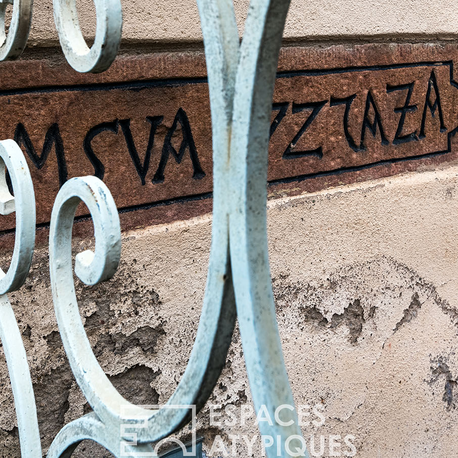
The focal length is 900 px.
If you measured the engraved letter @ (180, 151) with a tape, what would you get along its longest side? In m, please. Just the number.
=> 0.085
